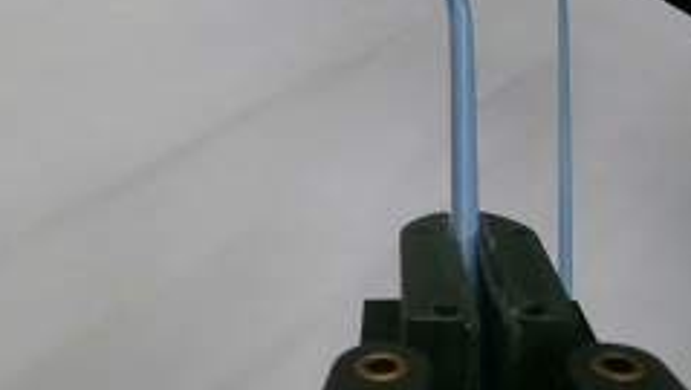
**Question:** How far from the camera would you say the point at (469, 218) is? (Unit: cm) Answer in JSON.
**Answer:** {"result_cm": 11.6}

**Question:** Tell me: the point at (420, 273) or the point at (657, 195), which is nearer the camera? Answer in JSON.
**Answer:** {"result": "point at (420, 273)"}

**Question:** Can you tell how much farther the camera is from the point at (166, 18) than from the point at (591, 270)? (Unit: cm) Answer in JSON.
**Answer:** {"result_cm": 6.6}

